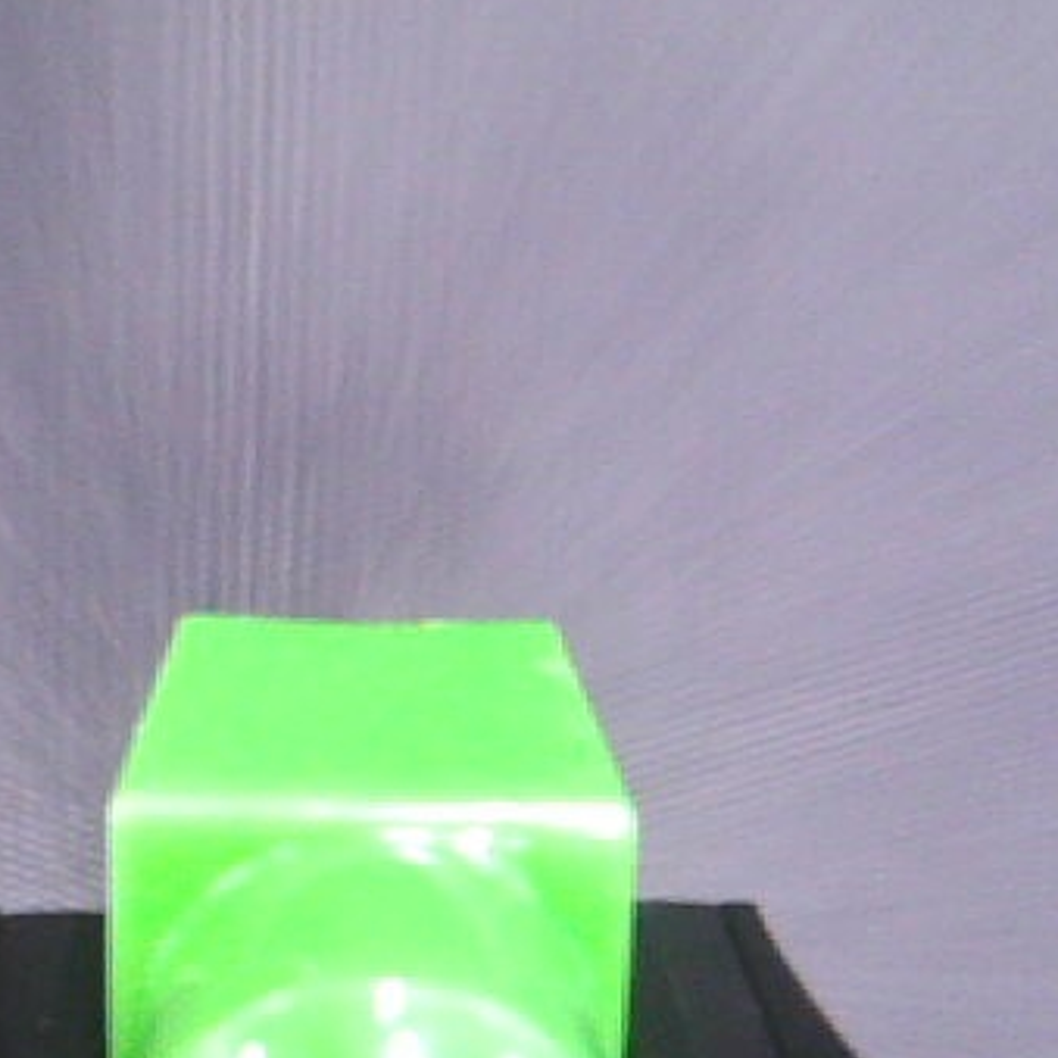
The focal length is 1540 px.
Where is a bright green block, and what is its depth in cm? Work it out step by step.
Location: (379, 844)
Endpoints: (110, 998), (625, 1007)
Apparent size = √((625 − 110)² + (1007 − 998)²) = 515 px
True size ≈ 3.0 cm
Distance from the camera = focal length × true size ÷ apparent size = 1540 × 3.0 ÷ 515 = 9.0 cm
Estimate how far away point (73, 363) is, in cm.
19.0
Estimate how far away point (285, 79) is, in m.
0.185
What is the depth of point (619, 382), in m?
0.189
